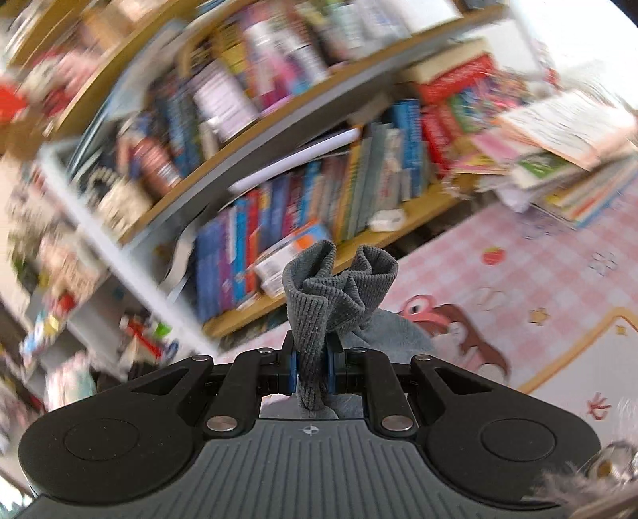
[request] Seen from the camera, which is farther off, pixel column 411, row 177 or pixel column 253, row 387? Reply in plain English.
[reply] That would be pixel column 411, row 177.
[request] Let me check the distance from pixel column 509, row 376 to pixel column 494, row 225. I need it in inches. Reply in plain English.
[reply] Roughly 10.8 in in a straight line.
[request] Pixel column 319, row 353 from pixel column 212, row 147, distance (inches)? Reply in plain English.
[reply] That's roughly 19.8 in.
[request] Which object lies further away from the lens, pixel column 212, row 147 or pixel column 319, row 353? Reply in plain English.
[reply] Pixel column 212, row 147, by depth.
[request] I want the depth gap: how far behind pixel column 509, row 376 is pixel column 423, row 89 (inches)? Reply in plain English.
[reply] 9.0 in more distance.
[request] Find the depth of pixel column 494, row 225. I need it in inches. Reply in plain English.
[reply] Approximately 16.6 in.
